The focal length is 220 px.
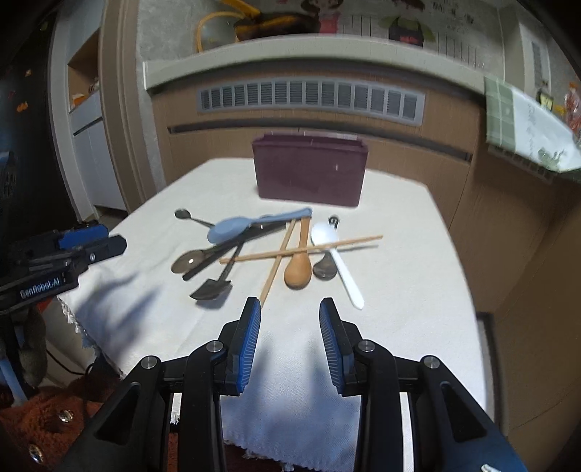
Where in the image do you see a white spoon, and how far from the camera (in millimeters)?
(336, 254), 269 millimeters

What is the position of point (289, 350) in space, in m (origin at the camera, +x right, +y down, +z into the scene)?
(0.001, 0.091, 0.182)

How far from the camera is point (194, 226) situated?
33.5cm

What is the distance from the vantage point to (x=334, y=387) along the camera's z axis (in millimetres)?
153

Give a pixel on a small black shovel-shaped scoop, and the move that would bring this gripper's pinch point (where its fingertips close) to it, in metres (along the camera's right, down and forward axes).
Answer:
[212, 289], offset (-0.079, 0.007, 0.086)

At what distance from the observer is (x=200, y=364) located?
67mm

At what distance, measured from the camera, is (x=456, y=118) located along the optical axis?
340 millimetres

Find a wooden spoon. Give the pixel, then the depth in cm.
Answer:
(300, 269), 24.8 cm

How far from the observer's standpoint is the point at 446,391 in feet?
0.161

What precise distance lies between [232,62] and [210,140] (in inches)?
9.76

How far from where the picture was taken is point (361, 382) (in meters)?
0.064

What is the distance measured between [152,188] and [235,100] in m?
0.423

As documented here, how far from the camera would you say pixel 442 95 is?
0.322 metres

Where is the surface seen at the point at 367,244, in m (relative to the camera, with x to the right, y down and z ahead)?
(0.106, -0.002, 0.291)

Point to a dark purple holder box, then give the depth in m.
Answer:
(311,174), 0.344 m

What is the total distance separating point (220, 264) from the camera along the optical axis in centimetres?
26.7

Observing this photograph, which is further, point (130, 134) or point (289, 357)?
point (130, 134)

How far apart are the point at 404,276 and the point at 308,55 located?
474mm

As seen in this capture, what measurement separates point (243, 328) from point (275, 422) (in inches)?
4.22

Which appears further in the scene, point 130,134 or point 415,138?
point 130,134

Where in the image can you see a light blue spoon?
(240, 225)

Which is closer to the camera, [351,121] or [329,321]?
[329,321]
